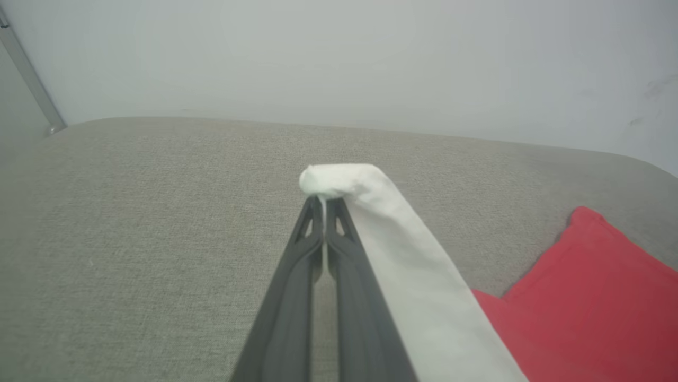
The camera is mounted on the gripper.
Find the distance between the spot at pixel x=440, y=101 and the camera. (Unit: inches) Tell me briefly.
The spot at pixel x=440, y=101 sits about 22.6 inches away.
What's the distance to the spot at pixel x=130, y=76 from the camera position, in inches? Tell me briefly.
Somewhere near 20.1 inches.
Please report the distance between the lens and the spot at pixel x=300, y=59. (Unit: inches) Tell me briefly.
Approximately 19.9 inches.
quick q: the spot at pixel x=368, y=85 farther from cam than the spot at pixel x=143, y=369? True or false?
true
Tell me if the spot at pixel x=78, y=320 is nearer to the camera than 3.7 inches. True or false?
false
Judging from the image, how far is the spot at pixel x=143, y=369 from the spot at pixel x=300, y=59, in inches? Tell me briefly.
Roughly 19.8 inches.
What's the depth to the spot at pixel x=608, y=338, in inches? Tell me briefly.
I'd say 7.3 inches.
